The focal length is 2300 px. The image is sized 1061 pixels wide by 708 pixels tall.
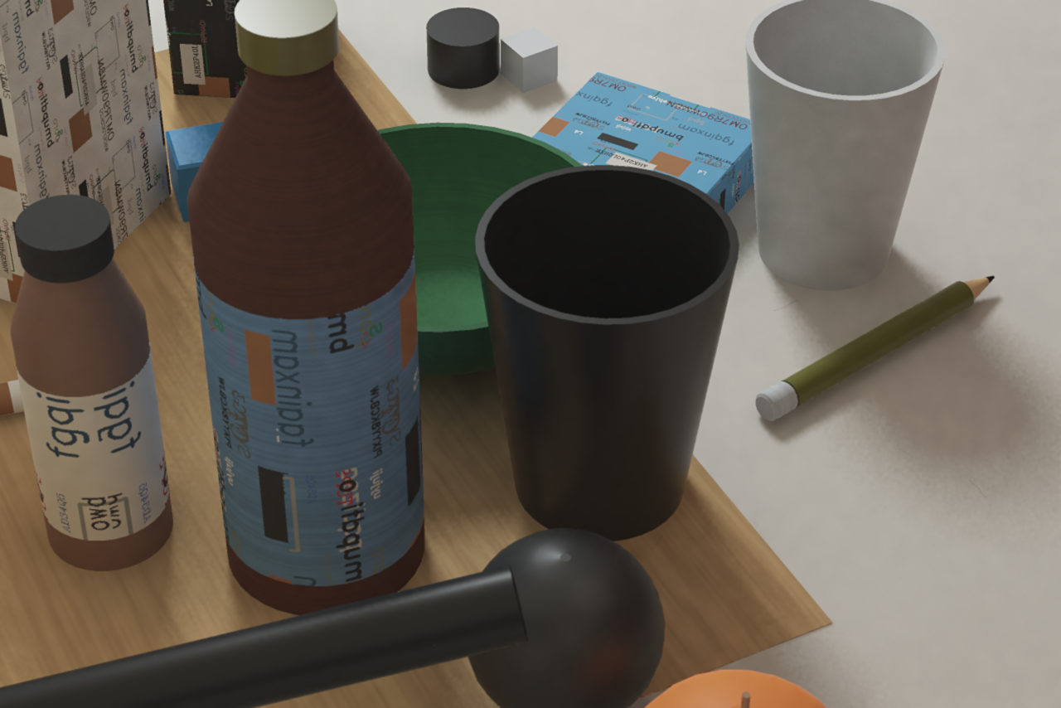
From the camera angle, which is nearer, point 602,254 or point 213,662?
point 213,662

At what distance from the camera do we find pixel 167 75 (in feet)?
3.437

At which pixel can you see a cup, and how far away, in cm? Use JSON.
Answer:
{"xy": [604, 377], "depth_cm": 75.4}

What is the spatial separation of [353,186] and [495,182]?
0.816 ft

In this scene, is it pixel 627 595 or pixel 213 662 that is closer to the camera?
pixel 213 662

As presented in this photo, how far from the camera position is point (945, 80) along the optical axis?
1047 mm

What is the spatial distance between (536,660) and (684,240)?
171mm

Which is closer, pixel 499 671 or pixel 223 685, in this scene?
pixel 223 685

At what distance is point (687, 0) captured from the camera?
1.100 meters

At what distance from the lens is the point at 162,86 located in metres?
1.040

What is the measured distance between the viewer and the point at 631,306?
0.830m

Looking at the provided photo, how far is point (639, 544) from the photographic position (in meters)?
0.816

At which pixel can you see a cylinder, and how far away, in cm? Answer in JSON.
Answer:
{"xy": [462, 47], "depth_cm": 102.6}

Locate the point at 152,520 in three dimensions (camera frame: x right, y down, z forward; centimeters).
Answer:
(-13.2, 5.8, 80.2)

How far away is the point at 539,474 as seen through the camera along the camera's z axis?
803 mm

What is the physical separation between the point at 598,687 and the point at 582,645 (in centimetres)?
1.6

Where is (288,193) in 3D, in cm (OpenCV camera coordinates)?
(-7.2, -4.8, 68.6)

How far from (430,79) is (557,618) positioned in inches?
15.71

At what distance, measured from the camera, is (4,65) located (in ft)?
2.753
